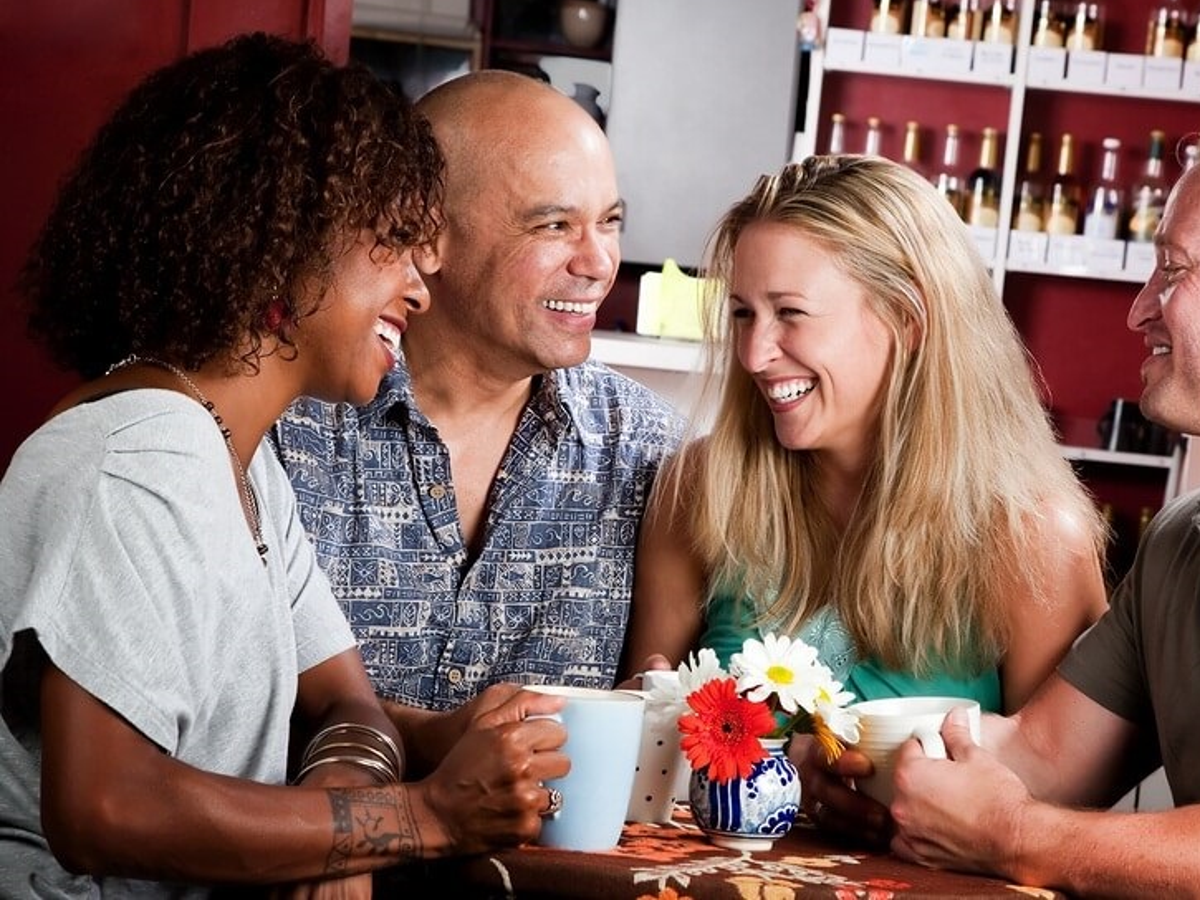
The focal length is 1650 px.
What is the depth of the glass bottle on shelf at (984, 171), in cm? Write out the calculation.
Endpoints: (986, 127), (980, 228)
Physical size ≈ 38.6 cm
Apparent size = √((986 - 980)² + (228 - 127)²) = 101 px
Distance from the camera = focal length · physical size / apparent size = 1650 · 38.6 / 101 = 630.6 cm
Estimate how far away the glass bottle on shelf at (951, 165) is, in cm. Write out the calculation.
Endpoints: (956, 125), (956, 213)
Physical size ≈ 34.1 cm
Apparent size = 213 - 125 = 88 px
Distance from the camera = focal length · physical size / apparent size = 1650 · 34.1 / 88 = 639.4 cm
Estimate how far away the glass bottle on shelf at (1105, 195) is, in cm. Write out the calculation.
Endpoints: (1109, 137), (1101, 240)
Physical size ≈ 38.7 cm
Apparent size = √((1109 - 1101)² + (240 - 137)²) = 103 px
Distance from the camera = focal length · physical size / apparent size = 1650 · 38.7 / 103 = 620.0 cm
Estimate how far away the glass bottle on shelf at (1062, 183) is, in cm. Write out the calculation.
Endpoints: (1071, 133), (1060, 235)
Physical size ≈ 39.3 cm
Apparent size = √((1071 - 1060)² + (235 - 133)²) = 103 px
Distance from the camera = focal length · physical size / apparent size = 1650 · 39.3 / 103 = 629.6 cm
